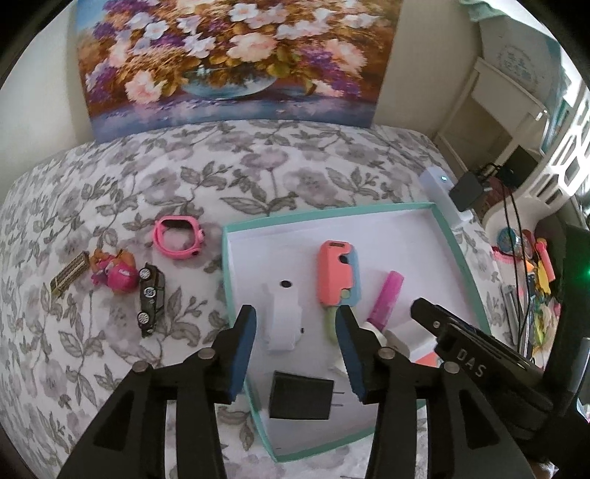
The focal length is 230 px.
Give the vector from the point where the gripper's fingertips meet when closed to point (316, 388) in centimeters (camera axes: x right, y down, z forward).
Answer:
(1.9, 7.7, 3.2)

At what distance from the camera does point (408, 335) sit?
0.610 feet

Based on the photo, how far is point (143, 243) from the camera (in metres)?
0.23

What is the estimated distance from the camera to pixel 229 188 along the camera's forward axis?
0.919 ft

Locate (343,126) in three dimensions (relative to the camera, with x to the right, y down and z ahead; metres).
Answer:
(0.096, -0.250, 0.388)

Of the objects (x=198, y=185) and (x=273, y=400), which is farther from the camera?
(x=198, y=185)

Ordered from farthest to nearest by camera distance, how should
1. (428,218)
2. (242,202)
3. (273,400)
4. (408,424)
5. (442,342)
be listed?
(428,218) > (242,202) > (273,400) > (442,342) > (408,424)

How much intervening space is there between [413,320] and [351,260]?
0.305 ft

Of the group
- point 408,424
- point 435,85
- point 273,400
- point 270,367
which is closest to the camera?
point 408,424

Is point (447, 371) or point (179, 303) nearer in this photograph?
point (447, 371)

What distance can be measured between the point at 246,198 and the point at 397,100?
438mm

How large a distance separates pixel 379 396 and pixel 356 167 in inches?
13.06

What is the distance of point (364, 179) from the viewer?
320mm

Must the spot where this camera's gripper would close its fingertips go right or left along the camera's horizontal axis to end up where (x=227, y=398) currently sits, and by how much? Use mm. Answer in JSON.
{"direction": "left", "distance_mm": 23}

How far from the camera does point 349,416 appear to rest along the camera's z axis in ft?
0.57

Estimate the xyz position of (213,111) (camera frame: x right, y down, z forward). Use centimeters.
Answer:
(-14.6, -25.7, 33.5)

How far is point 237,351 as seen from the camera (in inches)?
3.23

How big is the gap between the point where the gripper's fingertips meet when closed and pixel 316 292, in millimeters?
101

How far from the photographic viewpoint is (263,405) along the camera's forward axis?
172 millimetres

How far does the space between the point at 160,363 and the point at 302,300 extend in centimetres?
16.0

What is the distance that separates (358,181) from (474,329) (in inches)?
9.99

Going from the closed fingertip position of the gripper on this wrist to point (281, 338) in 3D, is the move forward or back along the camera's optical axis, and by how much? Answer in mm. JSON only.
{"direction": "forward", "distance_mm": 36}

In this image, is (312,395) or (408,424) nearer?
(408,424)

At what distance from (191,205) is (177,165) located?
0.09m

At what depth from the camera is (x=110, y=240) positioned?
0.22 metres

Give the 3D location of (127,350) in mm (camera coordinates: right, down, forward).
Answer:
(-175, 103, 173)

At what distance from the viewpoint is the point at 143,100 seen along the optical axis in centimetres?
27.5
